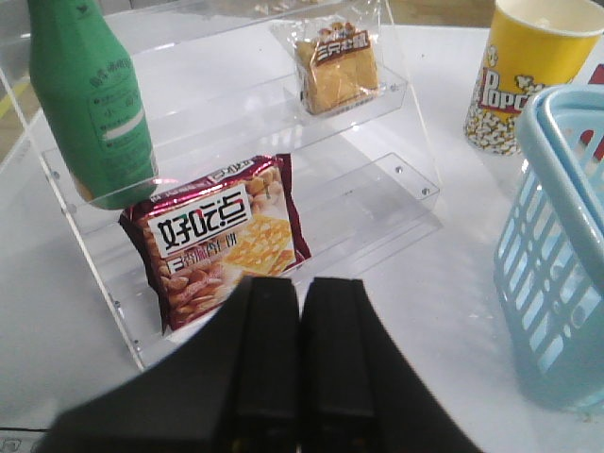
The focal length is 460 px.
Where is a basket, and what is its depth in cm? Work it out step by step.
Pixel: (550, 247)
Edge pixels: (549, 88), (549, 406)
Size in pixels = 406 - 88 = 318 px
True size: about 25.4 cm
Depth = focal length * true size / size in pixels = 460 * 25.4 / 318 = 36.7 cm
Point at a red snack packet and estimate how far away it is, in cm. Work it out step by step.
Pixel: (227, 226)
Edge pixels: (146, 270), (294, 207)
Size in pixels = sqrt((294 - 146)^2 + (270 - 207)^2) = 161 px
True size: about 13.7 cm
Depth = focal length * true size / size in pixels = 460 * 13.7 / 161 = 39.1 cm
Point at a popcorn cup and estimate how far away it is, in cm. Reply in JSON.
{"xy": [542, 40], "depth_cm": 47.5}
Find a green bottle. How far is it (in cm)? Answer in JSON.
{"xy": [85, 84], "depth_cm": 29.8}
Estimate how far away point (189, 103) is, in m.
0.661
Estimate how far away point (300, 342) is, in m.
0.090
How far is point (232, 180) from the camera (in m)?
0.372
